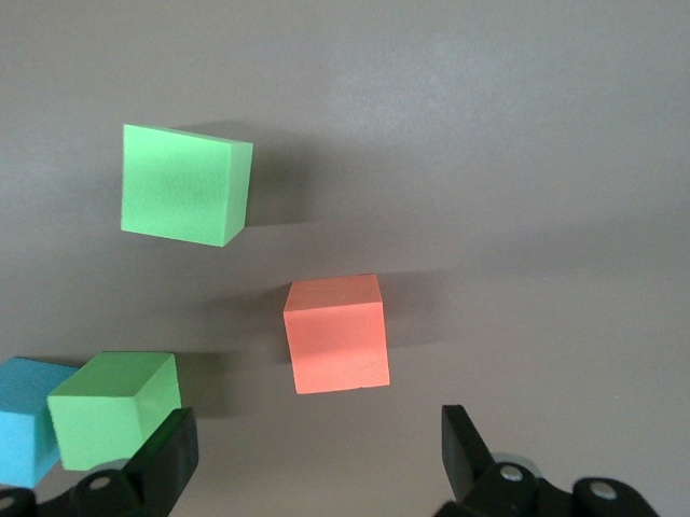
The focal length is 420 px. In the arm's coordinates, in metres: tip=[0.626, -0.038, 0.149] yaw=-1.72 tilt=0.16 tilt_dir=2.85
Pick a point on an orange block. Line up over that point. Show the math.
Orange block: at (336, 335)
Going straight down, the gripper lands at: (332, 313)
Gap right in the image ≈ 0.003 m
Gap up in the image ≈ -0.015 m
Image right, in the arm's axes = (cos(yaw), sin(yaw)) = (cos(-1.72), sin(-1.72)) = (-0.149, -0.989)
Image up, in the arm's axes = (-sin(yaw), cos(yaw)) = (0.989, -0.149)
Move = gap right * image right + gap up * image up = 0.003 * (-0.149, -0.989) + (-0.015) * (0.989, -0.149) = (-0.015, -0.001) m
New position = tip + move = (0.626, -0.038) + (-0.015, -0.001) = (0.611, -0.039) m
Length of the move = sqrt((-0.015)^2 + (-0.001)^2) = 0.015 m
Lined up before the move (within 0.02 m)? 0.015 < 0.02, so yes
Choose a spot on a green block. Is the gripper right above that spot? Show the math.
Green block: at (185, 186)
Going straight down, the gripper lands at: (332, 313)
Gap right in the image ≈ -0.081 m
Gap up in the image ≈ 0.079 m
Image right, in the arm's axes = (cos(yaw), sin(yaw)) = (cos(-1.72), sin(-1.72)) = (-0.149, -0.989)
Image up, in the arm's axes = (-sin(yaw), cos(yaw)) = (0.989, -0.149)
Move = gap right * image right + gap up * image up = -0.081 * (-0.149, -0.989) + 0.079 * (0.989, -0.149) = (0.090, 0.068) m
New position = tip + move = (0.626, -0.038) + (0.090, 0.068) = (0.716, 0.030) m
Length of the move = sqrt(0.090^2 + 0.068^2) = 0.113 m
Lined up (within 0.02 m)? 0.113 >= 0.02, so no
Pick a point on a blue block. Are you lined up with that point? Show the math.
Blue block: at (27, 432)
Going straight down, the gripper lands at: (332, 313)
Gap right in the image ≈ -0.210 m
Gap up in the image ≈ -0.086 m
Image right, in the arm's axes = (cos(yaw), sin(yaw)) = (cos(-1.72), sin(-1.72)) = (-0.149, -0.989)
Image up, in the arm's axes = (-sin(yaw), cos(yaw)) = (0.989, -0.149)
Move = gap right * image right + gap up * image up = -0.210 * (-0.149, -0.989) + (-0.086) * (0.989, -0.149) = (-0.054, 0.221) m
New position = tip + move = (0.626, -0.038) + (-0.054, 0.221) = (0.572, 0.183) m
Length of the move = sqrt((-0.054)^2 + 0.221^2) = 0.228 m
Lined up (within 0.02 m)? 0.228 >= 0.02, so no
